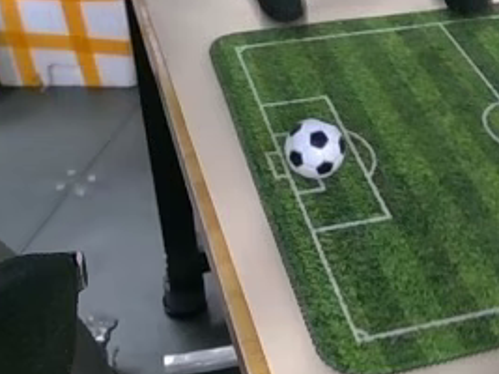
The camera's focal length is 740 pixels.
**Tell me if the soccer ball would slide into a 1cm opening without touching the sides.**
Nope

